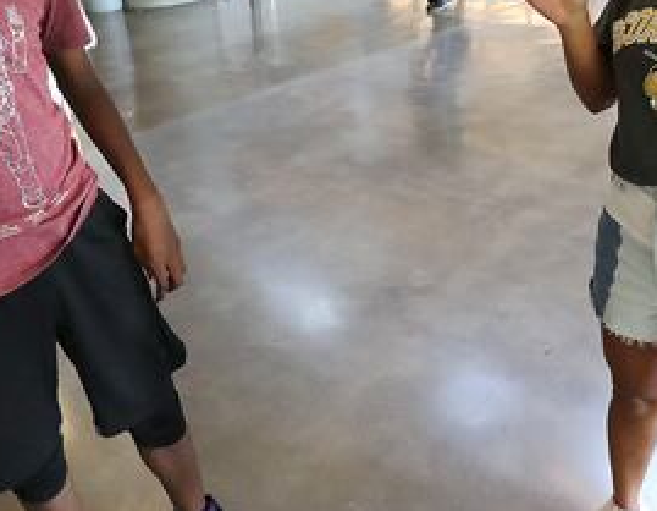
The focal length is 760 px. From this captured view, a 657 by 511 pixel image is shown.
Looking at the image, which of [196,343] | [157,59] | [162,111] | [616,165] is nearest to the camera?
[616,165]

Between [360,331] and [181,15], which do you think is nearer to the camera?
[360,331]

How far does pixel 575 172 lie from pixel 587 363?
1.42 metres

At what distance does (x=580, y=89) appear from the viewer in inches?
56.0

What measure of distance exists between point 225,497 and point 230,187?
179 cm

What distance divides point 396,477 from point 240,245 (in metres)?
1.28

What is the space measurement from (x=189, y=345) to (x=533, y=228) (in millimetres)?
1439

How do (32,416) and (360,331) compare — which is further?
(360,331)

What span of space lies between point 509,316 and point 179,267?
1.38 m

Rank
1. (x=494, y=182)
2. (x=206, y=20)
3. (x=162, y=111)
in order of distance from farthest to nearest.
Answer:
1. (x=206, y=20)
2. (x=162, y=111)
3. (x=494, y=182)

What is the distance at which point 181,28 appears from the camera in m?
6.22

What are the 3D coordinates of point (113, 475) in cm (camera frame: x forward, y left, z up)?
(203, 56, -55)

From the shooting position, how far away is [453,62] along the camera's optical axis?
5039mm

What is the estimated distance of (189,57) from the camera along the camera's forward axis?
540cm

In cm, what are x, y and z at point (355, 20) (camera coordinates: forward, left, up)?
(615, -22, 195)

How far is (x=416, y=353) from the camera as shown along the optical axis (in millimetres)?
2412

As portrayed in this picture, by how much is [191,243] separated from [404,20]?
3786 mm

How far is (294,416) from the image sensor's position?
2.18 meters

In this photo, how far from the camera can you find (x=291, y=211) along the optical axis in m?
3.26

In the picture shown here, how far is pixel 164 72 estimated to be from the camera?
16.7ft

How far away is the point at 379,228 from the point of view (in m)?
3.10

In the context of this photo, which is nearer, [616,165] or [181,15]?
[616,165]

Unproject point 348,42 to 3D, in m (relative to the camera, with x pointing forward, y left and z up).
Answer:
(5.54, -0.14, 1.59)
